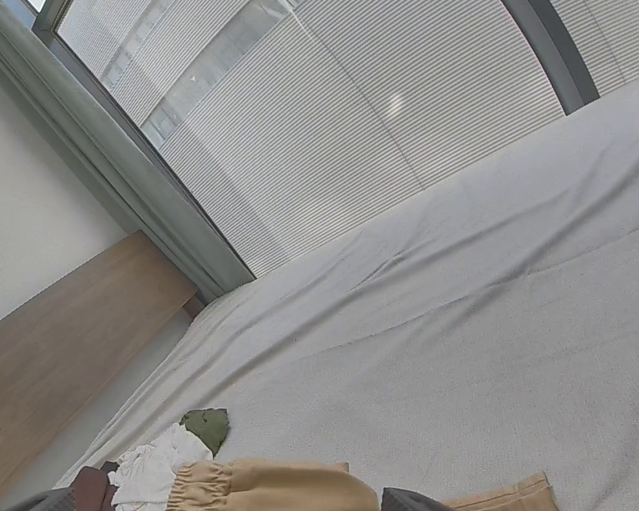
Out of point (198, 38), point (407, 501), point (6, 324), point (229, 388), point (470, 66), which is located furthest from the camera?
point (198, 38)

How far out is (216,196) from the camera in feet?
4.65

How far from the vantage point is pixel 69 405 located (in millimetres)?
750

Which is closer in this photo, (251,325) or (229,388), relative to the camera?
(229,388)

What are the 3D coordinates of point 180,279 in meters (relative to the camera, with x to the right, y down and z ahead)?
(-0.610, 0.096, 1.401)

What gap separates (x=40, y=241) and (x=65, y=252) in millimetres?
108

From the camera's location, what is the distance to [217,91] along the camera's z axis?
1234mm

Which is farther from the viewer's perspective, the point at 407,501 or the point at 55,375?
the point at 55,375

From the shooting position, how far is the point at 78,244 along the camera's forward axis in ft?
3.75

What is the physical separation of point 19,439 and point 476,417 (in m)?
1.06

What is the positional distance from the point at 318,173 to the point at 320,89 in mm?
299

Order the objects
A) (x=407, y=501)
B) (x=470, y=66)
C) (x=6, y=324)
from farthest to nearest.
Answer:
(x=470, y=66), (x=6, y=324), (x=407, y=501)

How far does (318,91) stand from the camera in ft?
3.83

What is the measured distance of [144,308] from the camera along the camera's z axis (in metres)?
1.17

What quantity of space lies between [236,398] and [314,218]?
905 millimetres

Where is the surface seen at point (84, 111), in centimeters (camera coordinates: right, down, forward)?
(-90.1, -64.1, 112.0)

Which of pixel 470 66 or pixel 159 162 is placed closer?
pixel 470 66

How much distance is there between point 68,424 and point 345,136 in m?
1.32

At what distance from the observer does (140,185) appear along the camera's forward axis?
4.025ft

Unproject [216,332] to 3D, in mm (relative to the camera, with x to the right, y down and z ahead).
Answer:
(-319, 239, 994)

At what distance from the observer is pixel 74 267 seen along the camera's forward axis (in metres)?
1.07

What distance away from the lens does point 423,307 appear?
493 millimetres

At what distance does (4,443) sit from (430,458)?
102.3cm
